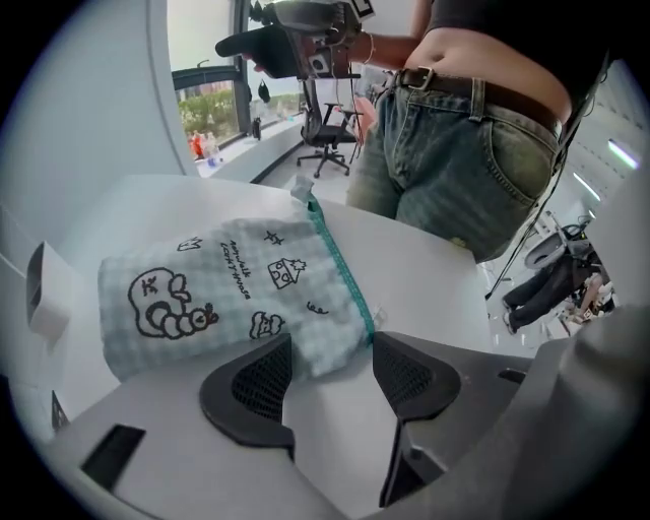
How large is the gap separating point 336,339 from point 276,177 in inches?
76.14

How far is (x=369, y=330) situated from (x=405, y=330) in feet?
0.154

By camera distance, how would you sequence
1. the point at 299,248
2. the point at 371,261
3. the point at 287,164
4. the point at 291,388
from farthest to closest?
the point at 287,164 > the point at 371,261 > the point at 299,248 > the point at 291,388

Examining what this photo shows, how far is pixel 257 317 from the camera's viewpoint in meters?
0.094

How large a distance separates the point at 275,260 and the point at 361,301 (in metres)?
0.080

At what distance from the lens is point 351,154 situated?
2198mm

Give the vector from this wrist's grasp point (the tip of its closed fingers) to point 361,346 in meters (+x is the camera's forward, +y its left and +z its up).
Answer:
(0.000, -0.016, -0.016)

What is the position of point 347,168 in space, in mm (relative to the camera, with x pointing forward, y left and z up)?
(1835, -228, 1184)

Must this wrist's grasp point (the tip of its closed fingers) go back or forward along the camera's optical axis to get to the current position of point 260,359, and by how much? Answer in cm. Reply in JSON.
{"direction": "back", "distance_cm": 5.1}

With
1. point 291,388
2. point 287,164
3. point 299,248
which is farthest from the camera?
point 287,164

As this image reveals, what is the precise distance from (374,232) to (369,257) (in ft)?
0.142

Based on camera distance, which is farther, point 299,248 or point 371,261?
point 371,261

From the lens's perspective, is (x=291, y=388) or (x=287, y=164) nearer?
(x=291, y=388)

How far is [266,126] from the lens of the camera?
1598 millimetres

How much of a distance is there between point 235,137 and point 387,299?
1.982 m

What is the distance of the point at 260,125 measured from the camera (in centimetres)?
118.5

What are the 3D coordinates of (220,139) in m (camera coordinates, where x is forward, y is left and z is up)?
(1.083, 1.060, 1.157)

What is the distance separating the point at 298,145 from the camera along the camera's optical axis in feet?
6.962

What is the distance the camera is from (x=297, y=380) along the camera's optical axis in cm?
9.4

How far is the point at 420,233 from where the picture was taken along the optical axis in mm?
212

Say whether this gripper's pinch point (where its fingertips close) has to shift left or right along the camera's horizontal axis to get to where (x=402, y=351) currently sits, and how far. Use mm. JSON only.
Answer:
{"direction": "right", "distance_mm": 24}

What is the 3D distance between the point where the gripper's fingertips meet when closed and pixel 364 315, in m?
0.022

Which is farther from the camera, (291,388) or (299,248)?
(299,248)

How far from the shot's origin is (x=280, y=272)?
12.2 cm

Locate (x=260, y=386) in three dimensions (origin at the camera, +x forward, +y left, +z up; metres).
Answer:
(0.057, 0.033, -0.060)

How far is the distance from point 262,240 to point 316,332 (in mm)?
91

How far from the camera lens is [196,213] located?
0.563 ft
